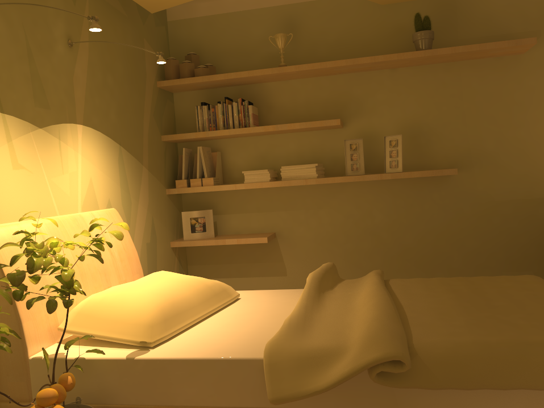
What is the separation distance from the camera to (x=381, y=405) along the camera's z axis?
166 cm

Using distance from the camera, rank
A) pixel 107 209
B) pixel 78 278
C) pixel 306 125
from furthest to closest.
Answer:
pixel 306 125
pixel 107 209
pixel 78 278

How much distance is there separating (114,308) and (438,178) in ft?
8.29

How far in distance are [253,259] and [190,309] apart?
1792 millimetres

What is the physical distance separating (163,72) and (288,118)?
1.02 m

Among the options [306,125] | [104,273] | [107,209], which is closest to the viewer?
[104,273]

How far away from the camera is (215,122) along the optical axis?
377cm

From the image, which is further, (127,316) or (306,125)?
(306,125)

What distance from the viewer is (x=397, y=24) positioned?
366 centimetres

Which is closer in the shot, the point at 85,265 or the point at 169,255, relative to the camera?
the point at 85,265

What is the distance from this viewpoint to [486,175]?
3599mm

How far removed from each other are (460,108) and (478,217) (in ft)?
2.61

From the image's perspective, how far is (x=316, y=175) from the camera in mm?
3587

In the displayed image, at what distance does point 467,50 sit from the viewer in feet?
10.8

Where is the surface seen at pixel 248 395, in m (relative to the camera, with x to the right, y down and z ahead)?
(-0.08, 0.67, 1.76)

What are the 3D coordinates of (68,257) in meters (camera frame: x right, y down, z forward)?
(-0.94, 0.25, 2.33)

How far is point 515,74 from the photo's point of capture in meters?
3.52

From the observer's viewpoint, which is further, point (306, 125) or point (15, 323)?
point (306, 125)

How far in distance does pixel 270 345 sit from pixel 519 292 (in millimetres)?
1180

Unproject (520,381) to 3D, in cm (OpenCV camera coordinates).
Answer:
(76, 54, 152)

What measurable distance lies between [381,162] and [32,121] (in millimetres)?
2377

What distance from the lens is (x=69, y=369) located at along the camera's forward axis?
1.76 m

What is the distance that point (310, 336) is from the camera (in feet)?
5.92
